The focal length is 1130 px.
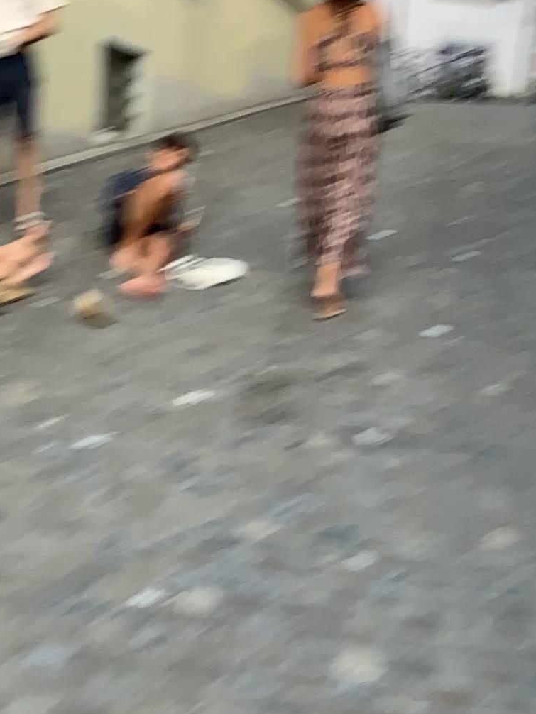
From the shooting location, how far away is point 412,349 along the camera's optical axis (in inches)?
195

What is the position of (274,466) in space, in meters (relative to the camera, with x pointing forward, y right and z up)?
(3.46, 0.02, -0.34)

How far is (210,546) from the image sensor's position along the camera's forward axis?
114 inches

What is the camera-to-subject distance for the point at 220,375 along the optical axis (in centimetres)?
425

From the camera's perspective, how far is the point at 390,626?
8.46 ft

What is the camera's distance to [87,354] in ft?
14.0

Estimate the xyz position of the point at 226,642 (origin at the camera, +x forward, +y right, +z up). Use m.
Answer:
(2.42, -0.09, -0.61)

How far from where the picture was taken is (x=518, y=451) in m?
3.83

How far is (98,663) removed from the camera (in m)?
2.31

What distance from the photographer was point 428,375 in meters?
4.60

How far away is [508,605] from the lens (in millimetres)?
2746
